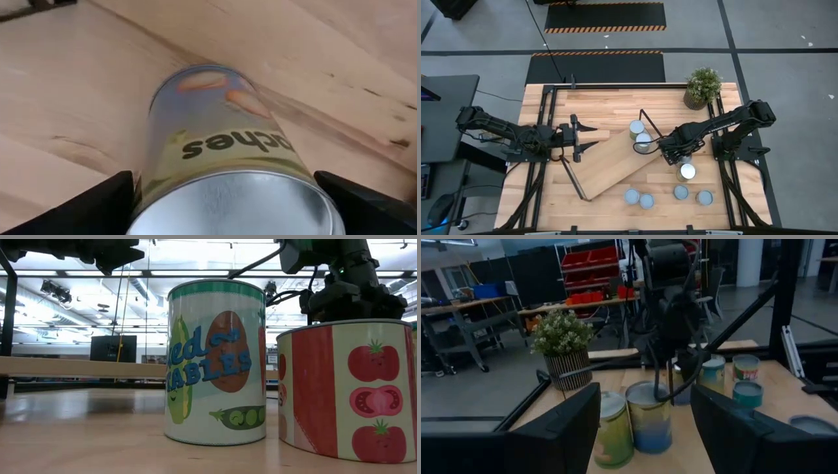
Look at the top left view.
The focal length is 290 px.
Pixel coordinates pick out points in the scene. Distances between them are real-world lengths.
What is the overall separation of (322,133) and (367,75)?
0.137 feet

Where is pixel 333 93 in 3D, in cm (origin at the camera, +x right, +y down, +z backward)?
(7.2, -1.3, -17.2)

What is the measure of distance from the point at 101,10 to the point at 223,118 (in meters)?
0.09

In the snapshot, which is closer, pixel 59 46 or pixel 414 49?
pixel 59 46

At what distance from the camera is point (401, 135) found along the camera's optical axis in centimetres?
18.8

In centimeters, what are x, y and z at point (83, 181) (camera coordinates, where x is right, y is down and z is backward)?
(-7.8, 4.0, -17.8)

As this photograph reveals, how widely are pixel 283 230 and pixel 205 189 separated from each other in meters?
0.03

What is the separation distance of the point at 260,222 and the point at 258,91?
0.294ft

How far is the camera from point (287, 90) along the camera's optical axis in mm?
167

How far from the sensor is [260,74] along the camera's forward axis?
16.2cm

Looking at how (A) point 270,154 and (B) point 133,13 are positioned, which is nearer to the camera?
(A) point 270,154

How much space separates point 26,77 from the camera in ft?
0.49

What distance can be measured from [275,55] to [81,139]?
0.12 meters

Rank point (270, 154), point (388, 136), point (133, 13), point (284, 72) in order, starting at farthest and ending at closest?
point (388, 136) → point (284, 72) → point (133, 13) → point (270, 154)

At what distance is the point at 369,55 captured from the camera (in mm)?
164

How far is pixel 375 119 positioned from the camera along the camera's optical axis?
0.595 ft

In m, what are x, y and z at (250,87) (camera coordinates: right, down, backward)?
(0.020, -0.014, -0.146)

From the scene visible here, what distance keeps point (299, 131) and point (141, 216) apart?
0.408ft

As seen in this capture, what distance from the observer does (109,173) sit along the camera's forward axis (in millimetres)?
178

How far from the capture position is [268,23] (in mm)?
152

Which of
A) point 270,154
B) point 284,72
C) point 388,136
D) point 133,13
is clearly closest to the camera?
point 270,154

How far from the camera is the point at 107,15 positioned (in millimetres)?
142
